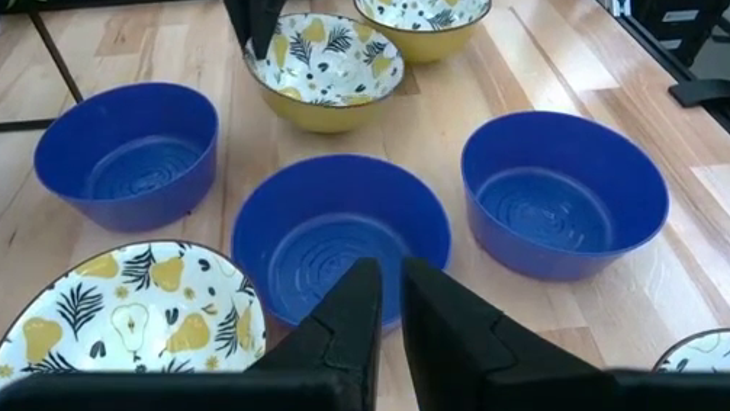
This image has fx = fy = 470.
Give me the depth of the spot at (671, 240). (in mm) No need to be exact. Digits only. 324
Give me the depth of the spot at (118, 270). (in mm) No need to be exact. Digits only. 249
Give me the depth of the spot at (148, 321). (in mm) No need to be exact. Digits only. 261
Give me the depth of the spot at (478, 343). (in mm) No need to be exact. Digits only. 66
